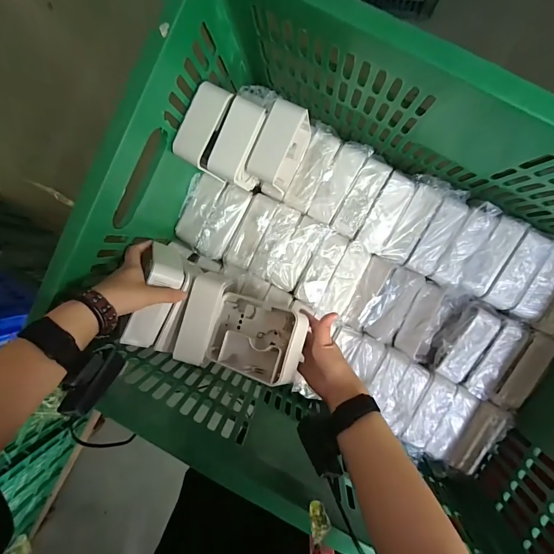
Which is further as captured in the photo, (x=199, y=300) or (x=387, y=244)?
(x=387, y=244)

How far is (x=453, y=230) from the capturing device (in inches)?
19.89

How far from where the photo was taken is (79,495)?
122.0 centimetres

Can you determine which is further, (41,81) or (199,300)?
(41,81)

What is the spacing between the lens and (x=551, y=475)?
430 mm

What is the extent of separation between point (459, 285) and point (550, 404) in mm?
212

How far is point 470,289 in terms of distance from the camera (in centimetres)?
51.1

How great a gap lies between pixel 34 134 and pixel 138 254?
1100 millimetres

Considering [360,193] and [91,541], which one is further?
[91,541]

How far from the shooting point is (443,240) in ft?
1.668

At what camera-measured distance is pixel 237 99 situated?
39.4 centimetres

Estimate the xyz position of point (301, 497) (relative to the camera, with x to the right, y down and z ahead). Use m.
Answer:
(0.027, 0.244, 0.366)

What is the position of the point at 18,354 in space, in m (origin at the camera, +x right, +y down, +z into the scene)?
(-0.236, 0.071, 0.303)

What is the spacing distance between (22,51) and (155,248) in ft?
3.683

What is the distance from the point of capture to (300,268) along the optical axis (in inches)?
21.21

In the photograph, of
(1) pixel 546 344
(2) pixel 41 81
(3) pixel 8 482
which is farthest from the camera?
(2) pixel 41 81

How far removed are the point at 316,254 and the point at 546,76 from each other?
115.4 cm

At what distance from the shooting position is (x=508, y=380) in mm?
514

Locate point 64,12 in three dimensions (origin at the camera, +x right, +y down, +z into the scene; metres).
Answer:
(-0.680, -0.848, 1.062)

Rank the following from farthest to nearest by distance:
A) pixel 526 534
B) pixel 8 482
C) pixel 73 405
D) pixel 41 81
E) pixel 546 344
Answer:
pixel 41 81 → pixel 8 482 → pixel 546 344 → pixel 526 534 → pixel 73 405

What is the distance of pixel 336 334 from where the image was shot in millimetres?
546

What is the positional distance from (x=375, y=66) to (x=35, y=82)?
127.2 cm

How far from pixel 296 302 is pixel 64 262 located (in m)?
0.339
